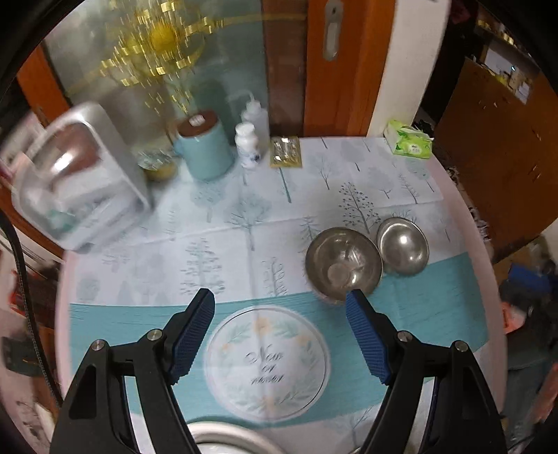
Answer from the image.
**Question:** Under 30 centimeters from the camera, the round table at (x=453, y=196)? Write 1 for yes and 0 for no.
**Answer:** 0

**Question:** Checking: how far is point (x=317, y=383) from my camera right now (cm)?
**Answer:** 27.6 centimeters.

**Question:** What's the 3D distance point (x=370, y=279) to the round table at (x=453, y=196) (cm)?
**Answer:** 40.7 centimeters.

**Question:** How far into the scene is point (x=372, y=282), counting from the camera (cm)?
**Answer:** 29.2 centimeters.

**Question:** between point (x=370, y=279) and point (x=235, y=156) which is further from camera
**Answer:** Point (x=235, y=156).

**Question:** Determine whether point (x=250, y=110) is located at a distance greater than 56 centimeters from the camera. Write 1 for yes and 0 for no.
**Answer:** 0

